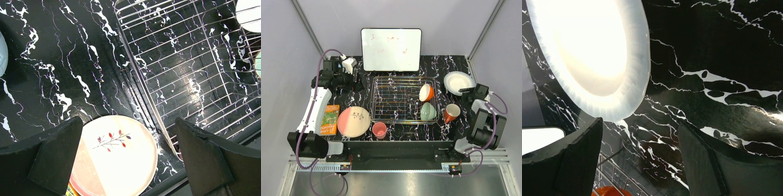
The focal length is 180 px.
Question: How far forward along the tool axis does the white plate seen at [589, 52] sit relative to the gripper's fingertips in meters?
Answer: 0.114

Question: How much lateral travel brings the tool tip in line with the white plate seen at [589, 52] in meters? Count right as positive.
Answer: -0.064

